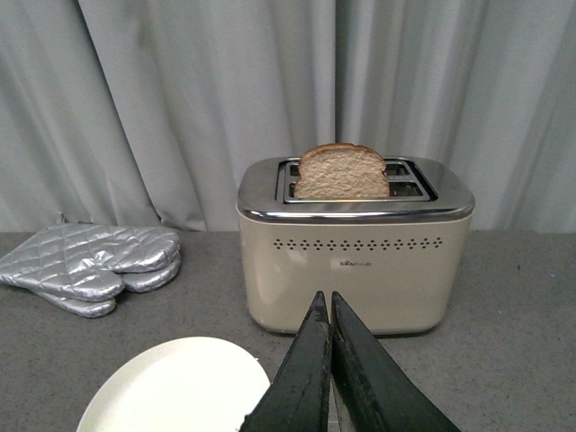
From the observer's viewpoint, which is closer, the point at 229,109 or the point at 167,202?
the point at 229,109

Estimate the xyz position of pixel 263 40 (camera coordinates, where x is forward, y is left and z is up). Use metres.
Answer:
(0.483, 0.034, 0.243)

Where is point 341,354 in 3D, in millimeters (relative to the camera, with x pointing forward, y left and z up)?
(77, -11, -29)

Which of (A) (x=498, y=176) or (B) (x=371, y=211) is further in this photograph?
(A) (x=498, y=176)

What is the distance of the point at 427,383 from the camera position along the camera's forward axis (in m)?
0.382

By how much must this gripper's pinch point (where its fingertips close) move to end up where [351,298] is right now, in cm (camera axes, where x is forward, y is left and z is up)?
(29.3, -6.1, -6.3)

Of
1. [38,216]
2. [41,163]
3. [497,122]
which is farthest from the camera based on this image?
[38,216]

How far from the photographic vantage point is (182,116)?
577 mm

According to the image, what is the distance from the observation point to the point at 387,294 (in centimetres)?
38.9

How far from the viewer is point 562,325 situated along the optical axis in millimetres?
445

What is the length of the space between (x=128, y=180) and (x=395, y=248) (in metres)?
0.453

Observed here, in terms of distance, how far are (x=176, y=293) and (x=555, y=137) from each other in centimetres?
64.2

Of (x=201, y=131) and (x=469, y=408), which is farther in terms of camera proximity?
(x=201, y=131)

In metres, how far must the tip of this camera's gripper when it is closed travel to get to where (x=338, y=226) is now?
0.247

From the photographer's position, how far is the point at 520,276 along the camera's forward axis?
525 mm

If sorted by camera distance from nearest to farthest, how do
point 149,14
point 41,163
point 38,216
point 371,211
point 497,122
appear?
point 371,211 → point 149,14 → point 497,122 → point 41,163 → point 38,216

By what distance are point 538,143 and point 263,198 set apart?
484mm

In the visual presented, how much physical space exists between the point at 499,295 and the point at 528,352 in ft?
0.308

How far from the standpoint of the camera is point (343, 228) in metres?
0.345

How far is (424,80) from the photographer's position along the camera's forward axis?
20.81 inches

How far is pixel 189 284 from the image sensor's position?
1.735ft

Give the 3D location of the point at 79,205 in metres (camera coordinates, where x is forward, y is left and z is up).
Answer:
(0.658, 0.386, 0.027)

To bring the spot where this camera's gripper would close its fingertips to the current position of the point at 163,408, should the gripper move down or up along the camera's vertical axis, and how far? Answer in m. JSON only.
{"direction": "down", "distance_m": 0.170}

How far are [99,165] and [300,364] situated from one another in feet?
2.063

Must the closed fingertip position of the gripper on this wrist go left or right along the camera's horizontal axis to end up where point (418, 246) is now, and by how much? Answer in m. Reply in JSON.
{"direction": "right", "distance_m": 0.122}

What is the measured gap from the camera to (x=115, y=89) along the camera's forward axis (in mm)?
509

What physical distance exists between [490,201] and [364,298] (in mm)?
359
